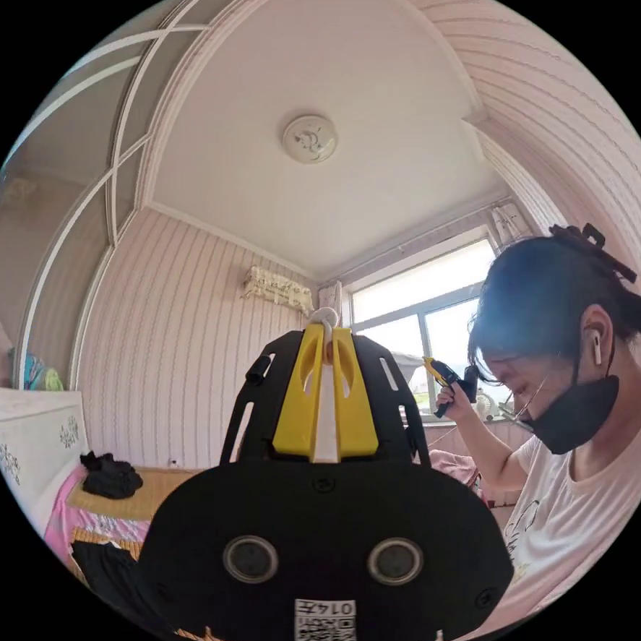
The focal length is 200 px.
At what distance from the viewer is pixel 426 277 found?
240.3cm

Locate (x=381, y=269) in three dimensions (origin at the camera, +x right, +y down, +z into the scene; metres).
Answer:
(0.813, -0.695, 2.616)

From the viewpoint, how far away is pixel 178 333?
5.953 ft

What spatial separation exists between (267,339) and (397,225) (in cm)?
214.8

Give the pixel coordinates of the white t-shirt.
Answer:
[325,317]

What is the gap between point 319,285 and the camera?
3388mm

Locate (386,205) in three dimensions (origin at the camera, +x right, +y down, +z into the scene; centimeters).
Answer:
(72.4, -128.4, 198.0)

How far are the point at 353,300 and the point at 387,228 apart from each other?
4.392ft

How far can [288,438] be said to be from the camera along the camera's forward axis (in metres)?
0.062

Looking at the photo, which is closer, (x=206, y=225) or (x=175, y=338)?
(x=175, y=338)

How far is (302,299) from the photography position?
9.673ft

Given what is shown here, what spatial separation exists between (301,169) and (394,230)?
4.437ft

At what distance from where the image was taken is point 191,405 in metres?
1.679

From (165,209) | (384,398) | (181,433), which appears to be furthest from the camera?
(165,209)

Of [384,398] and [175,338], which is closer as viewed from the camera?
[384,398]

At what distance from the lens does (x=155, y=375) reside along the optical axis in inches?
60.14

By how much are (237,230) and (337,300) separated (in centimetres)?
172.3

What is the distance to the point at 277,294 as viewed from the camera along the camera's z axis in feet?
8.836

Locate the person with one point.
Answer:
[561, 418]
